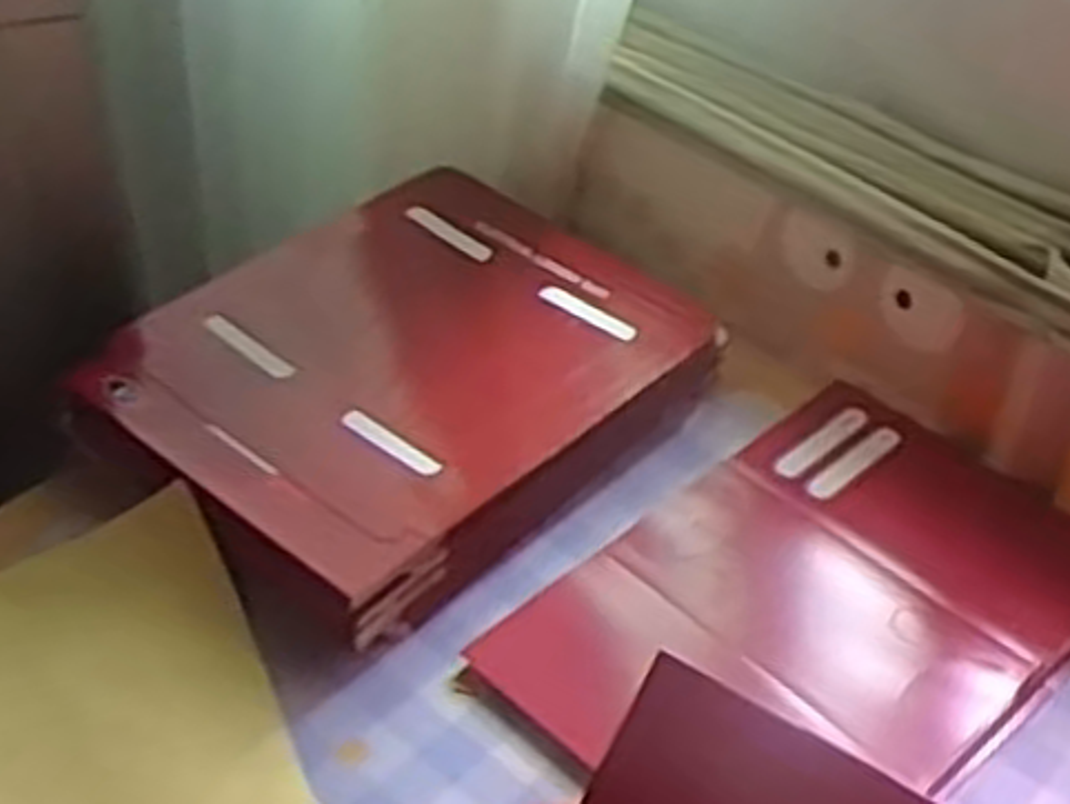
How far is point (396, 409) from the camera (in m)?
0.719
